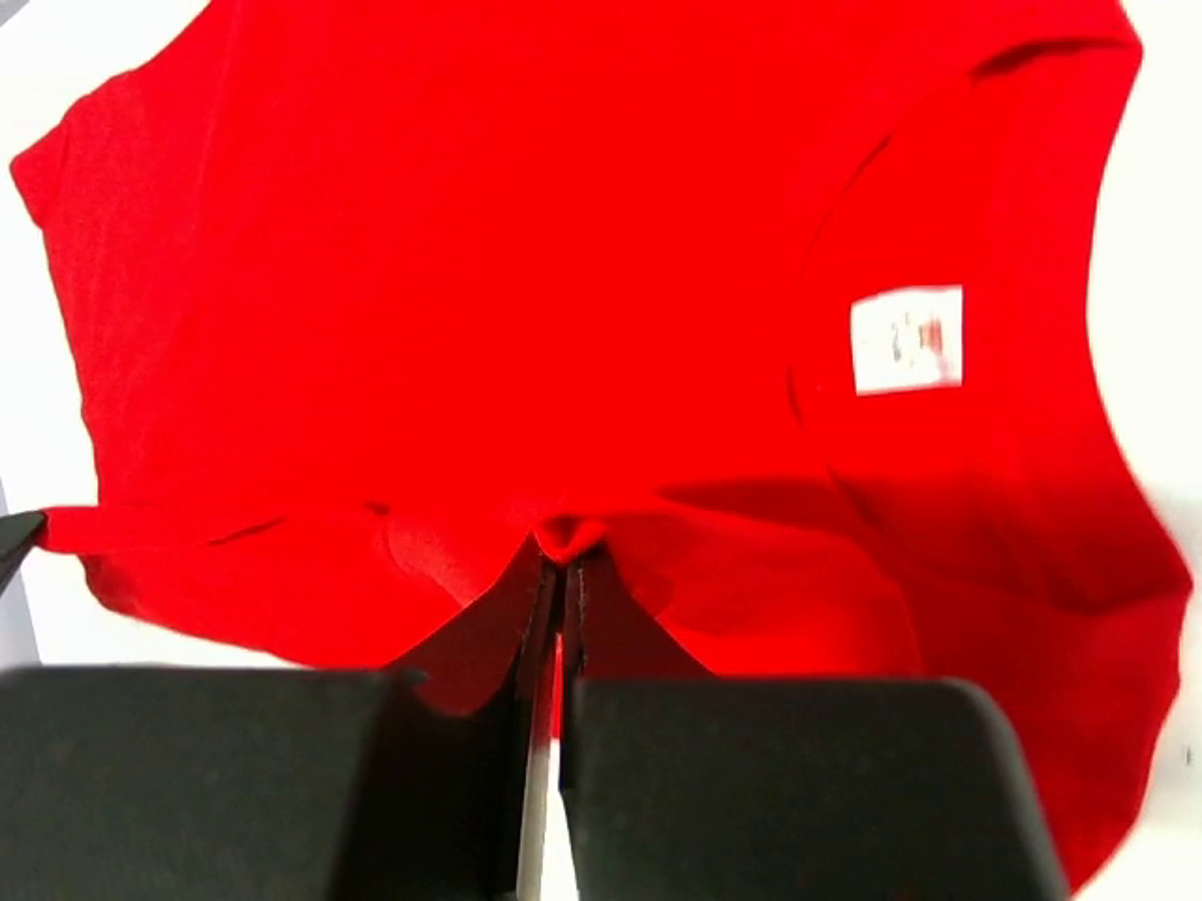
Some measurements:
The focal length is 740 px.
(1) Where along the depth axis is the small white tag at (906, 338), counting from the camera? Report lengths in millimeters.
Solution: 211 millimeters
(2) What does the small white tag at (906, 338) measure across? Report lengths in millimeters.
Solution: 30 millimeters
